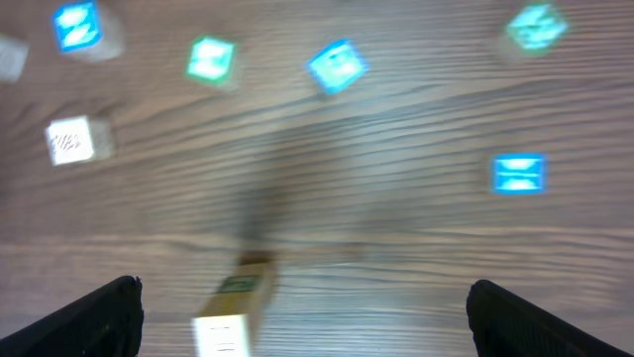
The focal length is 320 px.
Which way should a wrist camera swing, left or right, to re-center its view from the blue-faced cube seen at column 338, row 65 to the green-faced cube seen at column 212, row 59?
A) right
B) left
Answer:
B) left
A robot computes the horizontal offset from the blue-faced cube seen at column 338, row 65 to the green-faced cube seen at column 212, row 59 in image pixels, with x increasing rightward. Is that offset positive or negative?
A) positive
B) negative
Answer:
B) negative
